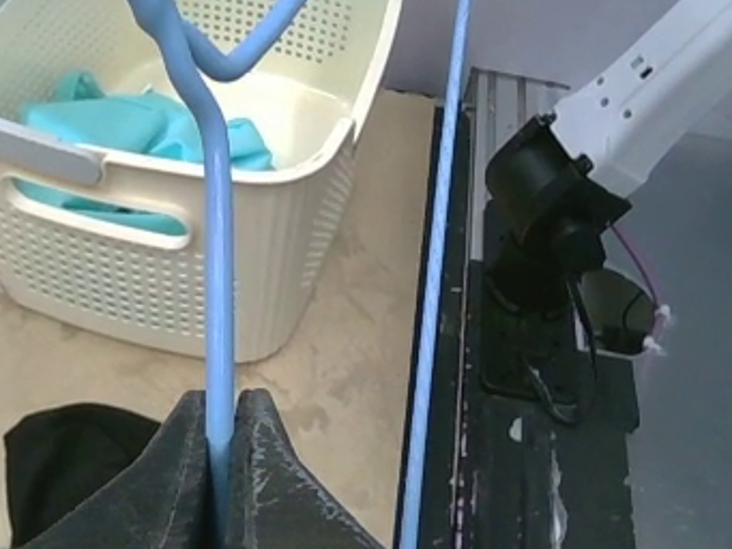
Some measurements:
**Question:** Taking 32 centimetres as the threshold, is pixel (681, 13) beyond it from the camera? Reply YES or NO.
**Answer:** YES

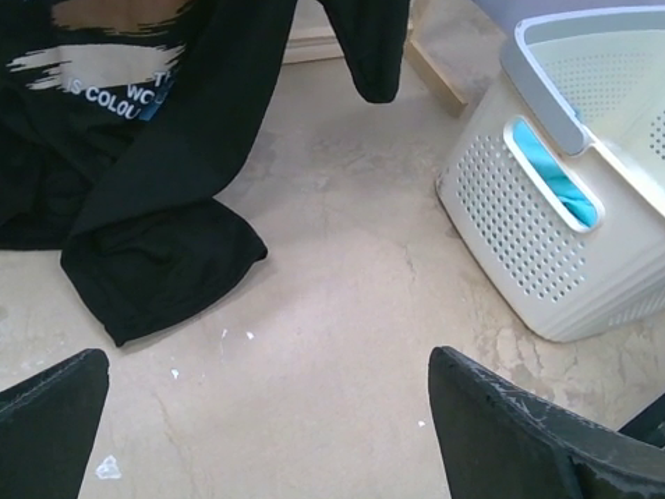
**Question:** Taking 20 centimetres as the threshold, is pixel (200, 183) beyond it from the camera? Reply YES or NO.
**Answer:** YES

